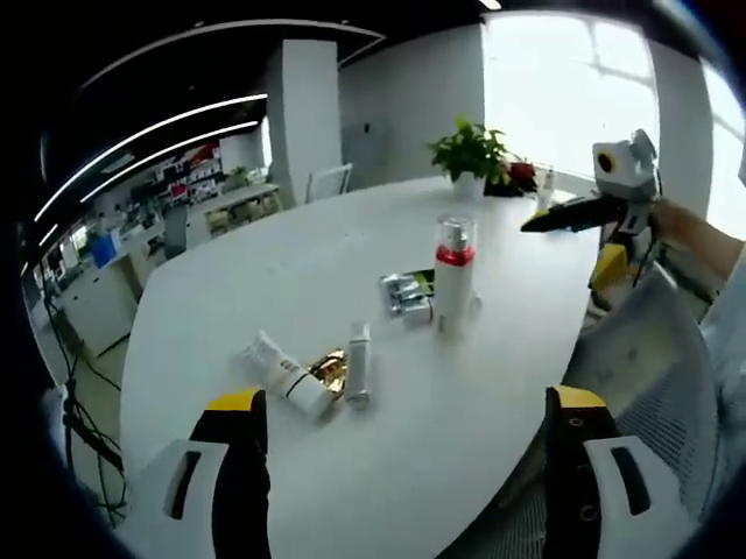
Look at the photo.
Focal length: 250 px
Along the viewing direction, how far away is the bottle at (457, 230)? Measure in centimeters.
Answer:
25.0cm
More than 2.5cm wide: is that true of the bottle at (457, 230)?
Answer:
Yes
